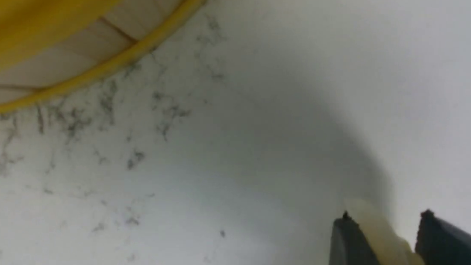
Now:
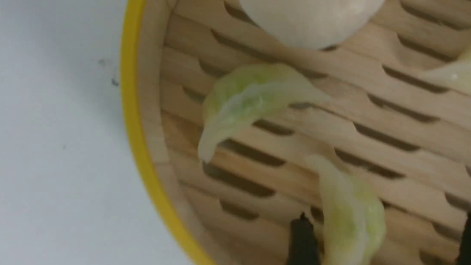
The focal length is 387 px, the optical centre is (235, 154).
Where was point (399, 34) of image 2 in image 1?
out of view
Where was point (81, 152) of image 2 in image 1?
out of view
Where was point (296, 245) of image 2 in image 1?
on the gripper
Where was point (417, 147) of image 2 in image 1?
out of view
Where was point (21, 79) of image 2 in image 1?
out of view
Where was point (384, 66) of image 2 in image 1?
out of view
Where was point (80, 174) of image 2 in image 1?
out of view
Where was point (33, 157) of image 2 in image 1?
out of view
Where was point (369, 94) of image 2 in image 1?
out of view
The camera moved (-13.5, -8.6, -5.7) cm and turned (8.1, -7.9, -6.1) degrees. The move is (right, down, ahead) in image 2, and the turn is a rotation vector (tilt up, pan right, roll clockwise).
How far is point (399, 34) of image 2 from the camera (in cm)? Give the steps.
Match in image 1: out of view, so can't triangulate
Depth ≈ 16.2 cm
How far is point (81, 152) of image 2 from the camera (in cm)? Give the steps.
Match in image 1: out of view, so can't triangulate
Depth ≈ 20.0 cm
